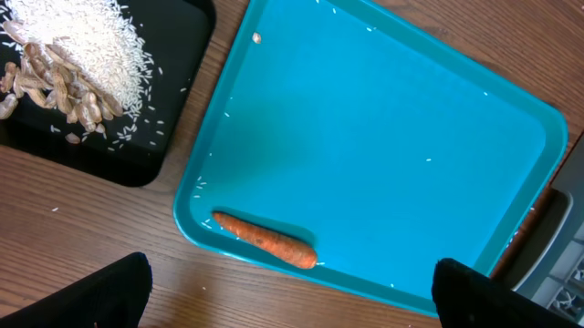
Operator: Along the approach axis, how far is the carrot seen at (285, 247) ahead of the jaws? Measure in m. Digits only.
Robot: 0.183
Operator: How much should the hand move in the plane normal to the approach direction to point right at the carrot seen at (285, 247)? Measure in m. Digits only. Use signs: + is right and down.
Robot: -0.008, 0.154
